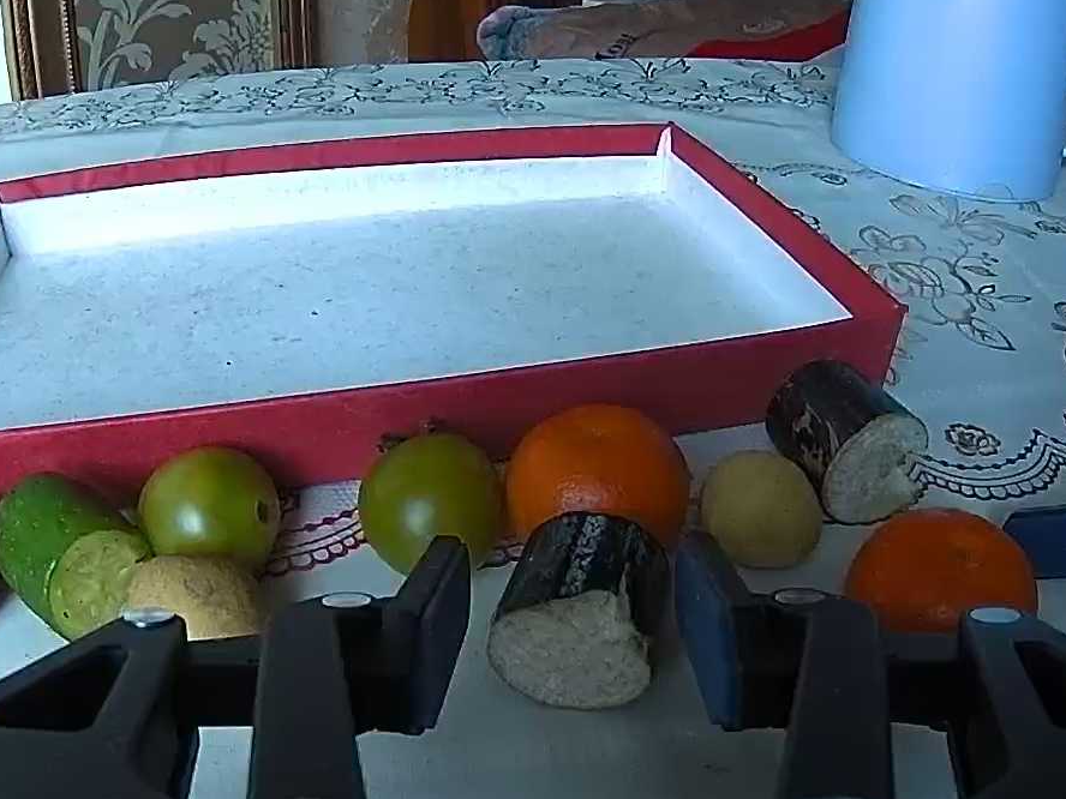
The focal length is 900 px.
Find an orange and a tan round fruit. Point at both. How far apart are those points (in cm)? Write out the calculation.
Orange: at (592, 456), depth: about 20.1 cm
Tan round fruit: at (759, 499), depth: about 20.8 cm
Offset in the image plane: about 4.1 cm
Depth offset = 20.8 - 20.1 = 0.7 cm
Total distance = sqrt(offset in the image plane^2 + depth offset^2) = sqrt(4.1^2 + 0.7^2) = 4.2 cm
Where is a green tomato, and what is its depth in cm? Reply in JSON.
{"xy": [211, 499], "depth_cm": 18.9}
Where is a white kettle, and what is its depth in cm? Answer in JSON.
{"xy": [965, 66], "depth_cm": 45.1}
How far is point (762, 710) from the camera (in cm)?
10.0
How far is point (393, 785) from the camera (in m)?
0.156
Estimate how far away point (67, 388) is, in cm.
26.3
